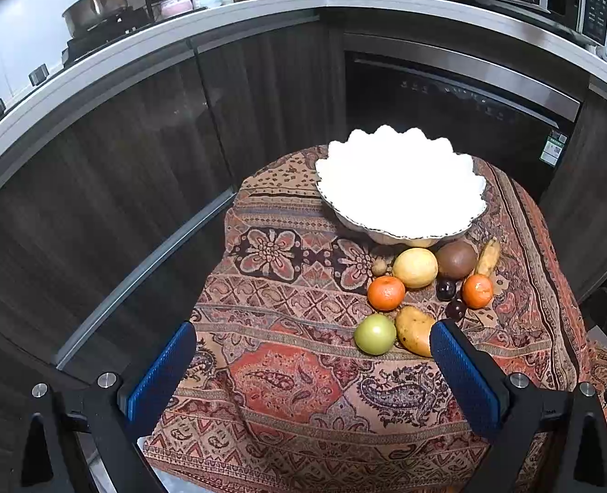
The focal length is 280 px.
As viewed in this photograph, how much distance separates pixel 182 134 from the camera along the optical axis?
45.7 centimetres

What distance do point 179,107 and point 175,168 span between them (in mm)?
117

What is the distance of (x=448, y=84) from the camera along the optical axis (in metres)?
0.507

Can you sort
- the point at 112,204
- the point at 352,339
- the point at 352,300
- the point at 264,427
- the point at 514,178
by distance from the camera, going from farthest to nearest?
the point at 514,178, the point at 112,204, the point at 352,300, the point at 352,339, the point at 264,427

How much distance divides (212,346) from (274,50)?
58.1 centimetres

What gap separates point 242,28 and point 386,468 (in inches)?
28.17

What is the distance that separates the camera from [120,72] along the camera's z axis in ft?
0.993

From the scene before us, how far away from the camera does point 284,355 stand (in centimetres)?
32.6

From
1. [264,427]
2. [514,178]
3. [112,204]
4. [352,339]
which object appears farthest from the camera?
[514,178]

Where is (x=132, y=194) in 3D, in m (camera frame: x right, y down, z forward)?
(-0.302, -0.090, 0.430)

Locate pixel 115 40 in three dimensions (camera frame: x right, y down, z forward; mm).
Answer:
(-369, -393, 347)

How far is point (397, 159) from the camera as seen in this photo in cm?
51.5

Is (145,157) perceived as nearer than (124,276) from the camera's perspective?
Yes

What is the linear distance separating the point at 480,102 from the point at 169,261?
0.774 meters

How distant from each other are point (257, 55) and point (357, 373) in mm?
592

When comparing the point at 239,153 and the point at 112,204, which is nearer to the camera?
the point at 112,204

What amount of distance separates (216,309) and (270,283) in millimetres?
85

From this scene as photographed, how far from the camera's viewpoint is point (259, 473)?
22.1cm

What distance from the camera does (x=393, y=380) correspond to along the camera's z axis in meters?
0.291

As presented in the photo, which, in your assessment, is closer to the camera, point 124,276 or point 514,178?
point 124,276

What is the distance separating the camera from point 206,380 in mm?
294

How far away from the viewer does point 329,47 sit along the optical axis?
2.037ft

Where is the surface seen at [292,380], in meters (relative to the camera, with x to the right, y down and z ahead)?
(-0.013, 0.157, 0.307)
